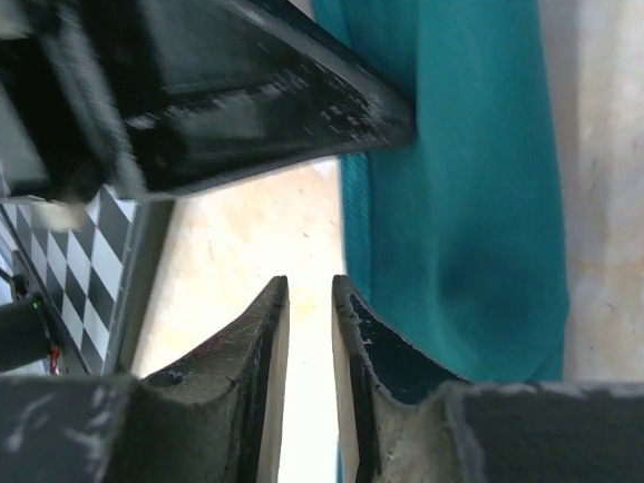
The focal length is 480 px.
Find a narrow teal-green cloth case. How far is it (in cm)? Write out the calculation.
Pixel: (452, 205)
Edge pixels: (342, 173), (554, 147)
Span in pixels = √((554 − 342)² + (173 − 147)²) = 214 px
Physical span ≈ 6.5 cm
Depth = focal length × physical span / span in pixels = 480 × 6.5 / 214 = 14.6 cm
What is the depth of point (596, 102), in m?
0.12
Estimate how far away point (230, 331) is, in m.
0.10
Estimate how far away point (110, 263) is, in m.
0.30
